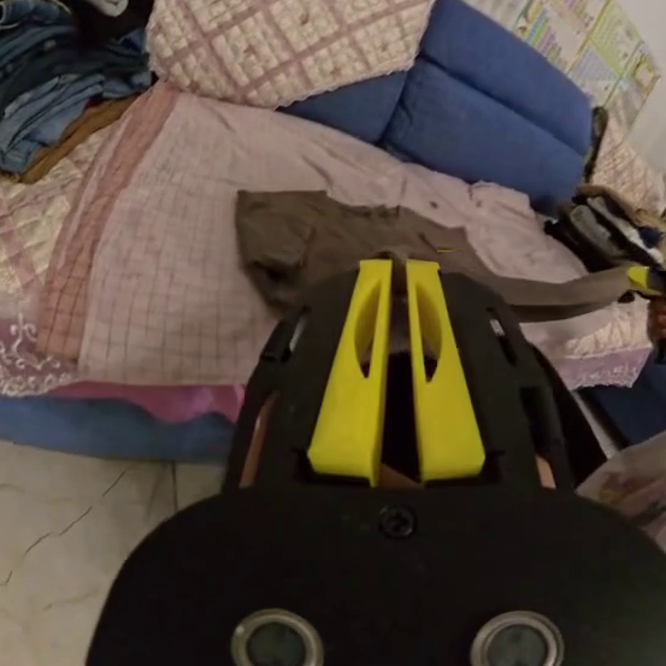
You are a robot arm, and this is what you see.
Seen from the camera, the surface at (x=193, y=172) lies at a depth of 864 mm.
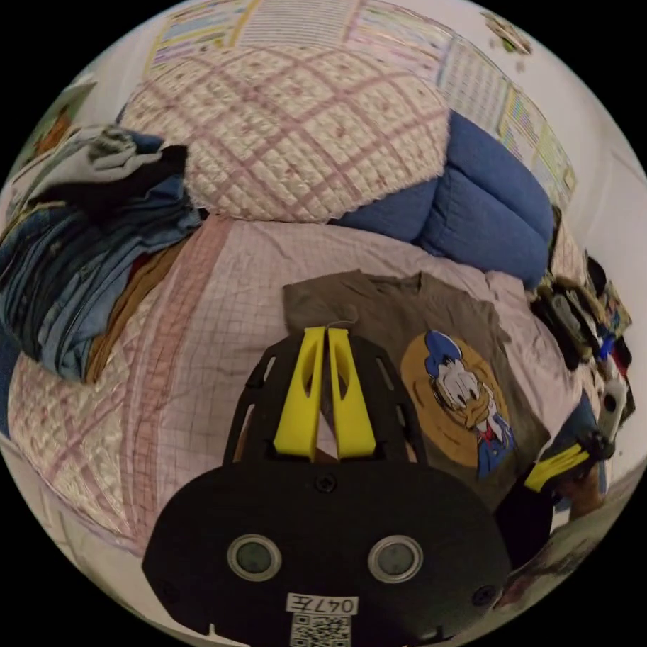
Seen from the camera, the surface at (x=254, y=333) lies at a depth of 465 mm.
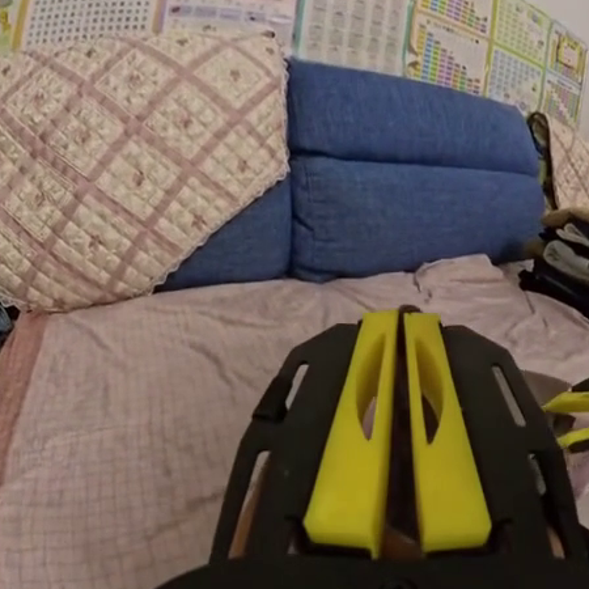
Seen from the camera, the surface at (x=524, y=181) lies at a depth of 2002 mm.
